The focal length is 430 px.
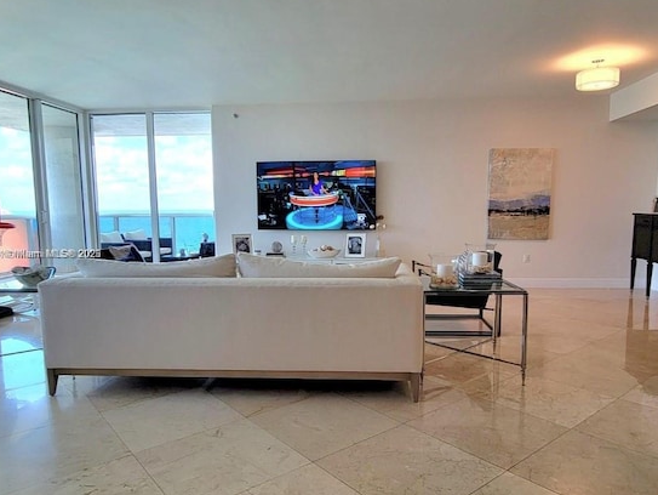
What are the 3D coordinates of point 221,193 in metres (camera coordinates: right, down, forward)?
(-1.54, -0.77, 6.26)

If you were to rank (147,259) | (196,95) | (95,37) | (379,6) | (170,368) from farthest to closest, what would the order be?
(147,259) > (196,95) > (95,37) > (379,6) > (170,368)

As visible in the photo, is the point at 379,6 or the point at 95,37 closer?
the point at 379,6

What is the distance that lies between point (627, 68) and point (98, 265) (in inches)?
207

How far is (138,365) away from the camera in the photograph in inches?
104

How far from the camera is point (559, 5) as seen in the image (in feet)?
10.0

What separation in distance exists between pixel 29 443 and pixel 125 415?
1.44ft

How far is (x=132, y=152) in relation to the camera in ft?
21.5

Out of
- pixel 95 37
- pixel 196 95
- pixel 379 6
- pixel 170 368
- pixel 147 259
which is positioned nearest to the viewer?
pixel 170 368

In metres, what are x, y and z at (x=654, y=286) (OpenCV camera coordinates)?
(4.28, 0.52, 5.58)

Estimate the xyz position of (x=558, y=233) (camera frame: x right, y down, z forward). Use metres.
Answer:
(3.12, -0.19, 5.83)

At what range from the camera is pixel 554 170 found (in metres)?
5.74

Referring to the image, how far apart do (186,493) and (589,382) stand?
245 cm

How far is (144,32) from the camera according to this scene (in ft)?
11.8

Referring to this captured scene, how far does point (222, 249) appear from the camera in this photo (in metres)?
6.34

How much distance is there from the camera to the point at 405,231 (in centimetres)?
602

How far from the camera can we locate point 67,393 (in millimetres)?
2714

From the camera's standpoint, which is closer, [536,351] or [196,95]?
[536,351]

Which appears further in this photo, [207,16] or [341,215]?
[341,215]

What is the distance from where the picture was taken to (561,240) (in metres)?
5.84

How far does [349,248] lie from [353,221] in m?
0.37

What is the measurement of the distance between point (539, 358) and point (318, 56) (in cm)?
326

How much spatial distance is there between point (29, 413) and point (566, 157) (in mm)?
6229
